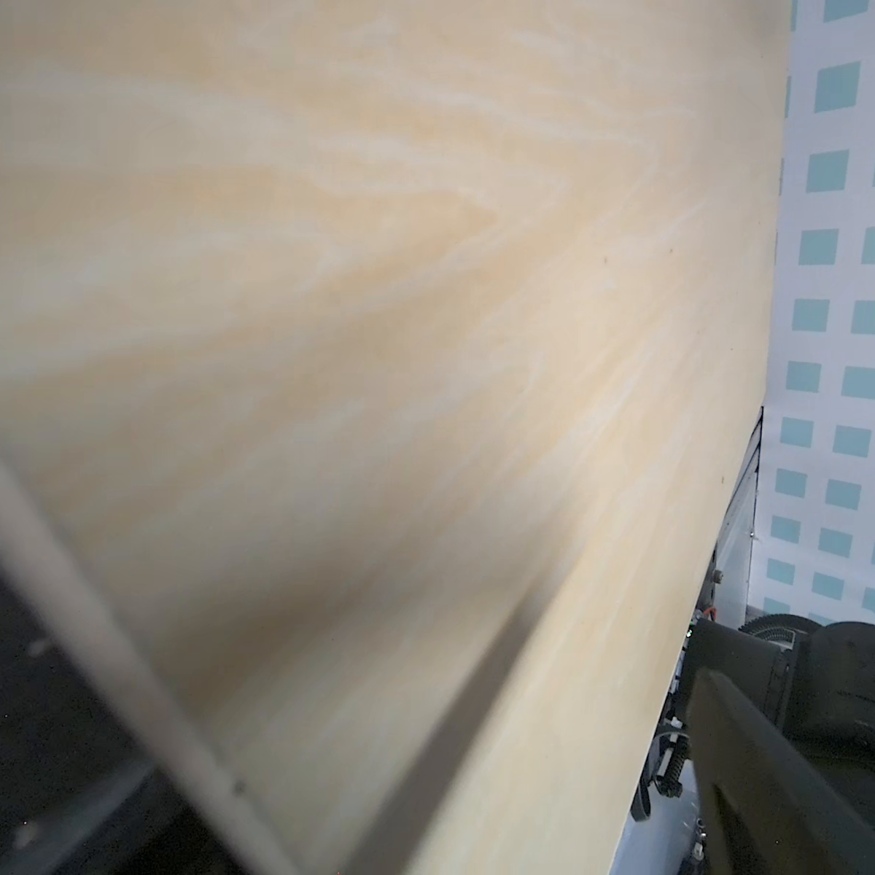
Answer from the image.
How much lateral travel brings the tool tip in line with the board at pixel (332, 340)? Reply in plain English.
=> 21 millimeters left, roughly.
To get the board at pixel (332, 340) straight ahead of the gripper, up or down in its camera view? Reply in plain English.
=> Up, as the camera sees it.
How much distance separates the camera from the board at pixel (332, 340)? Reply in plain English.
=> It's 57 millimeters away.
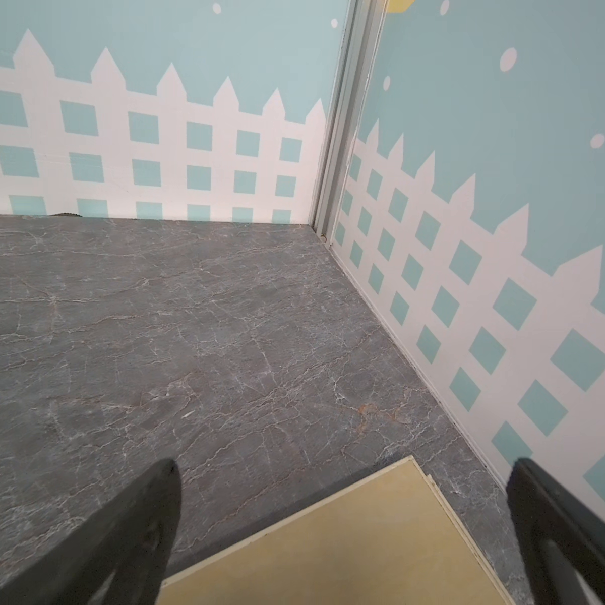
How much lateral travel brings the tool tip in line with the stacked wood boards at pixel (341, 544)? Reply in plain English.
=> 4 millimeters left, roughly.
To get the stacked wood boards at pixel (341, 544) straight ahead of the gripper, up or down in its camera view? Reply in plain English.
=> Down, as the camera sees it.
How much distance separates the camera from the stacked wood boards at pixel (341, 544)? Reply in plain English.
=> It's 190 millimeters away.
